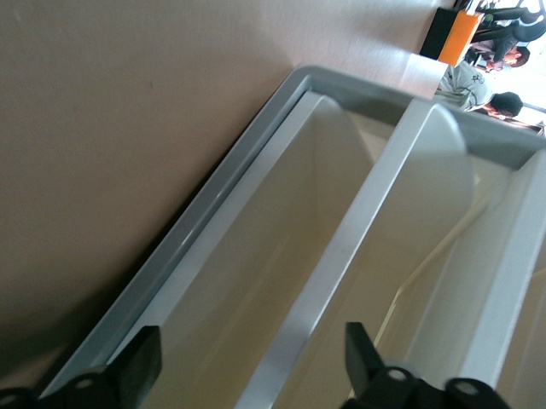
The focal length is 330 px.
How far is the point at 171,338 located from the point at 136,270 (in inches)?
1.55

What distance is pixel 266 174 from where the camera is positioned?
19.1 centimetres

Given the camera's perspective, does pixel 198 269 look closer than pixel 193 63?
No

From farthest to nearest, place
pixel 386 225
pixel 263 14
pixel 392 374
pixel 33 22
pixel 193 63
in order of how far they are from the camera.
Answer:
pixel 386 225 > pixel 263 14 > pixel 193 63 > pixel 392 374 > pixel 33 22

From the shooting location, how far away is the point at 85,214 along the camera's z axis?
0.126 metres

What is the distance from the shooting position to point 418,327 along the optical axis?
233 mm

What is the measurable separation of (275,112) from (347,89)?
0.049 meters

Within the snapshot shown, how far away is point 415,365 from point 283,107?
0.181m

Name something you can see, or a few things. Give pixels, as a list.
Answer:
- drawer (247,298)

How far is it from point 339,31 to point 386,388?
24.0 cm

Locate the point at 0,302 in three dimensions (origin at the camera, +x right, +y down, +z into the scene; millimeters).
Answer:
(-94, 32, 112)

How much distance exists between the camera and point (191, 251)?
17.2 cm

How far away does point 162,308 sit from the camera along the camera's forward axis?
6.31 inches

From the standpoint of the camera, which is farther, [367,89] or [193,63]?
[367,89]

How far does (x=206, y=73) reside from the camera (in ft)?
0.481

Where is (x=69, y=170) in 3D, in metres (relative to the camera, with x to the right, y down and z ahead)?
(-0.070, -0.013, 0.111)

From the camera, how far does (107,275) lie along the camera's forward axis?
0.501 ft

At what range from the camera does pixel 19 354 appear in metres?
0.130
